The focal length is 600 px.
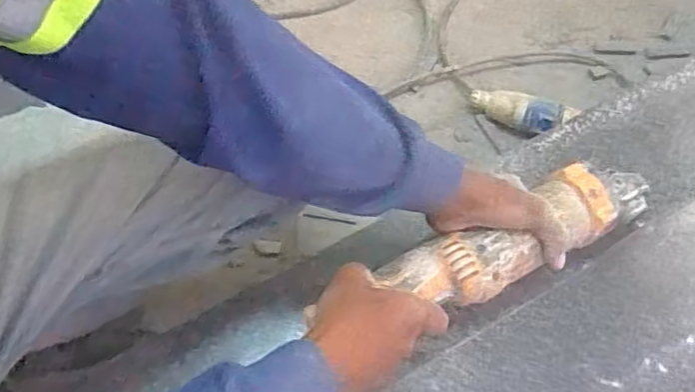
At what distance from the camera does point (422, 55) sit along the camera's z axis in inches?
35.00

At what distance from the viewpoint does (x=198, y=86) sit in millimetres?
349

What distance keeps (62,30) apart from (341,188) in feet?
0.701

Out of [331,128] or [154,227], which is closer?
[331,128]

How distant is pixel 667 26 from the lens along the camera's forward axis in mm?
935

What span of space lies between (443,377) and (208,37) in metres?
0.376

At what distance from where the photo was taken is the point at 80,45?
313mm

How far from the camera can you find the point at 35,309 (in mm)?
460

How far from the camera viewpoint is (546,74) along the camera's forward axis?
0.893 metres

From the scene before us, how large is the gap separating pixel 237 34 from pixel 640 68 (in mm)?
752

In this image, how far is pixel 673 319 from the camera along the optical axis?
574mm

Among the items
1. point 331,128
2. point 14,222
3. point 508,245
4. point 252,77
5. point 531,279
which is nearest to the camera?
point 252,77

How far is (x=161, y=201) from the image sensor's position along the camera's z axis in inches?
18.49

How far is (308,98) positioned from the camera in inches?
15.16

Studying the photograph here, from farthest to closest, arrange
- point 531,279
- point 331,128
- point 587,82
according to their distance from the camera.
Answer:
1. point 587,82
2. point 531,279
3. point 331,128

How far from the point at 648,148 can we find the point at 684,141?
0.046 m

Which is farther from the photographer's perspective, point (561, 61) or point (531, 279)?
point (561, 61)

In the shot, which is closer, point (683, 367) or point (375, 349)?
point (375, 349)

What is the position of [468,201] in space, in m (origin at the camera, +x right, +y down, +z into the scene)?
(0.099, 0.004, 0.489)

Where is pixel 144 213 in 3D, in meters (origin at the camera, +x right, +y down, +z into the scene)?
(-0.155, 0.013, 0.469)

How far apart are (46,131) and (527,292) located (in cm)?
44.7

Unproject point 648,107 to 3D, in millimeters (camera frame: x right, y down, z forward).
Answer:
(346, -102, 682)

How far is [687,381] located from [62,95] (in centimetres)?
56.5
